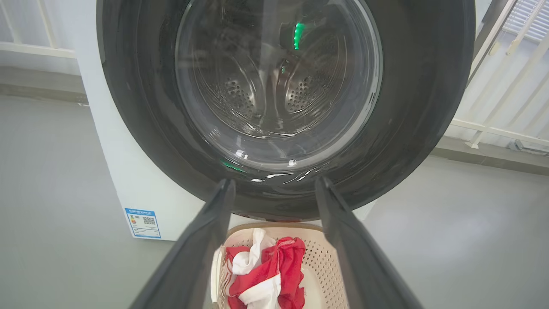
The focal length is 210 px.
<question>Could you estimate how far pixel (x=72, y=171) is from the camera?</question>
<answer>70.2 cm</answer>
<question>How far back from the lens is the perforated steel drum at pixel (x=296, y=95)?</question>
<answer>38.1 cm</answer>
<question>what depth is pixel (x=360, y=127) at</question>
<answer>35.0 cm</answer>
